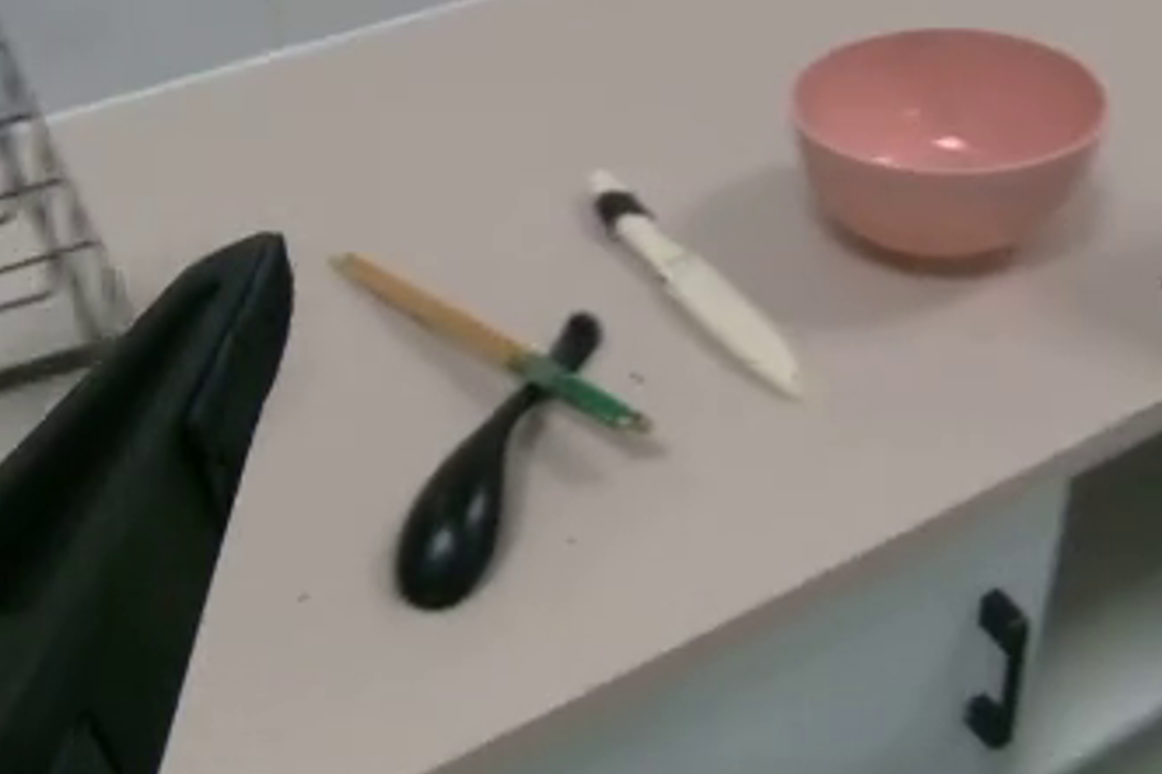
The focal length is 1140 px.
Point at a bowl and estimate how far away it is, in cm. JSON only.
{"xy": [946, 113], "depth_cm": 59.1}
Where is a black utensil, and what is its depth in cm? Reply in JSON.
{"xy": [446, 544], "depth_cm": 40.4}
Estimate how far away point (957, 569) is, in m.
0.47
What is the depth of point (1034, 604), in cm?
52.9
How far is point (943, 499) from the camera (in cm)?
42.4
